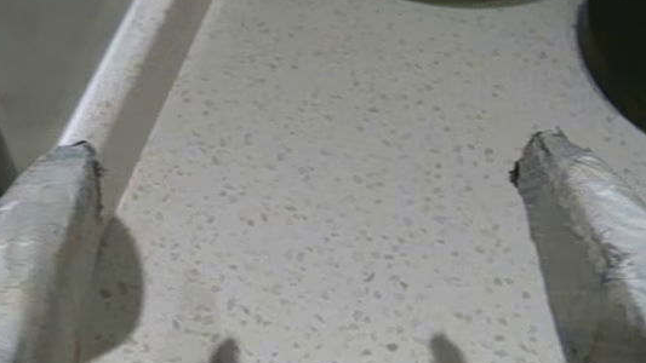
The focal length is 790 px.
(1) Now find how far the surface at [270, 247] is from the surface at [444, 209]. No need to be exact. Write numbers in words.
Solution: seventy-four millimetres
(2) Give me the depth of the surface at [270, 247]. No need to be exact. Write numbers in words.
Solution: three hundred eighteen millimetres
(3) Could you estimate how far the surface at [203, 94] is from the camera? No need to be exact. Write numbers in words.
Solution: three hundred sixty millimetres
